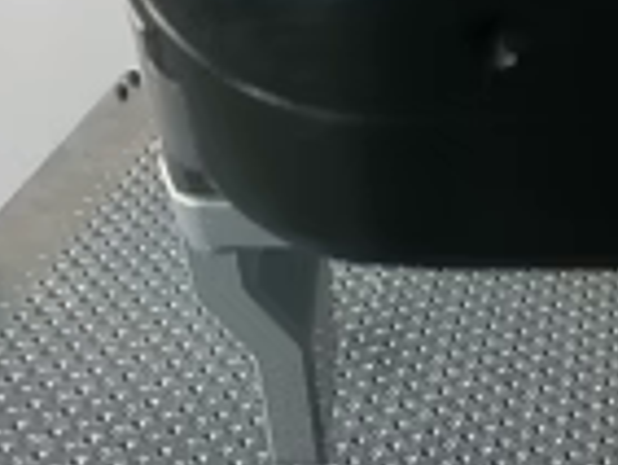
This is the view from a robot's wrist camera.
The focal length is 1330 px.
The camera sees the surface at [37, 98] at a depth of 174.0 cm.
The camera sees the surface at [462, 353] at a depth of 82.3 cm.
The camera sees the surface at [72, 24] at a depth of 167.8 cm.
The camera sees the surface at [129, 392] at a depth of 77.1 cm.
